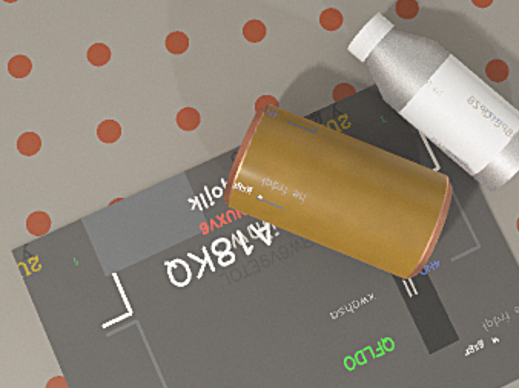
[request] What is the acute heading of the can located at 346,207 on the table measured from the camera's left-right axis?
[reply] 22 deg
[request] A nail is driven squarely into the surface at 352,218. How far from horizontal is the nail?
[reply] 65 deg
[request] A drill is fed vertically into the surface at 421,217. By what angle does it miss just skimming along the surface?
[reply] 88 deg
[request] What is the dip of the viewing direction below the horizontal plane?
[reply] 86 deg
